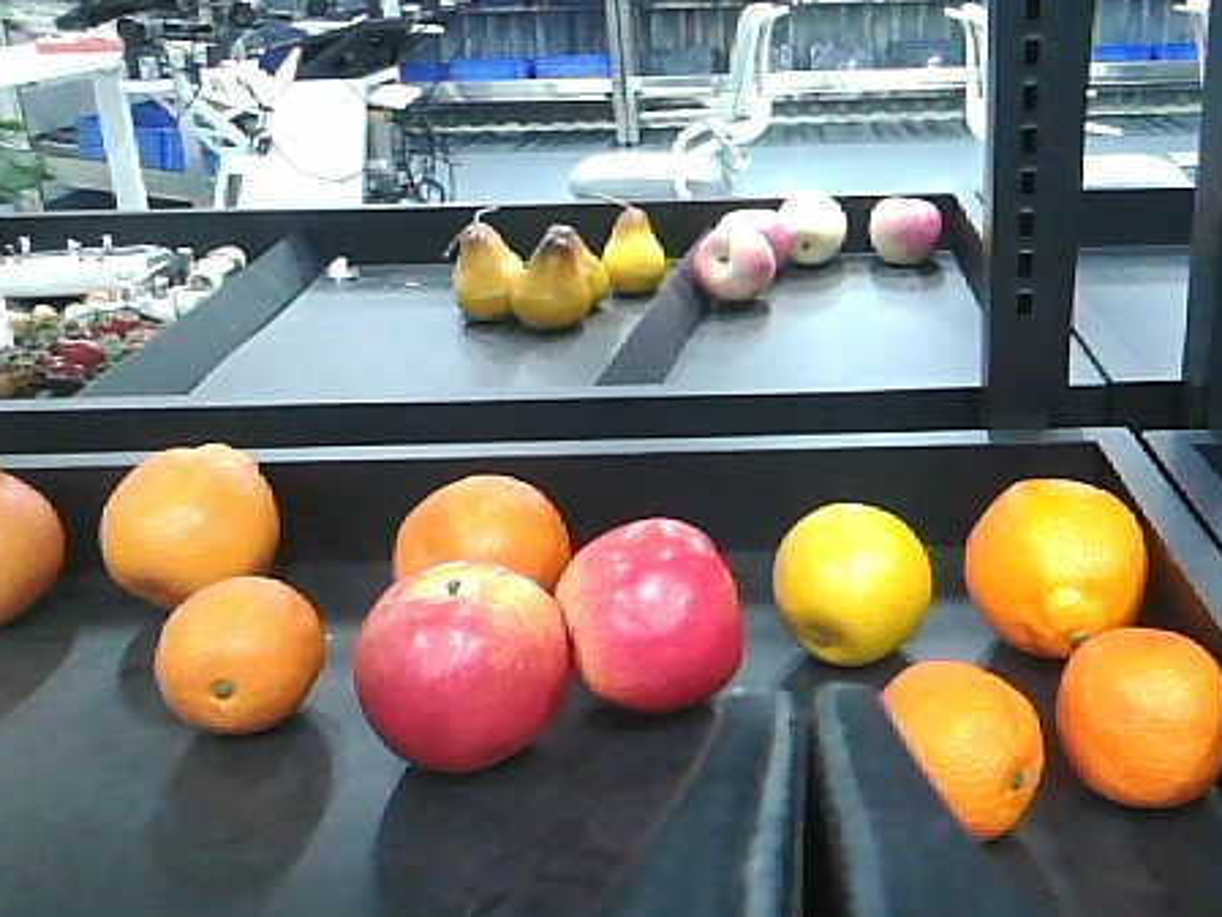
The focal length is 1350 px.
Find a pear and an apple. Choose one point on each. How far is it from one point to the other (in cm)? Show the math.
Pear: pixel (638, 262), depth ≈ 148.3 cm
Apple: pixel (461, 646), depth ≈ 59.4 cm
Offset across the image ≈ 29.8 cm
Depth offset = 148.3 - 59.4 = 88.9 cm
Distance = √(offset across the image² + depth offset²) = √(29.8² + 88.9²) = 93.8 cm
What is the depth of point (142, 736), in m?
0.668
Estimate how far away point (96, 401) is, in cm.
94.6
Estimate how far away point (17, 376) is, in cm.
118.6
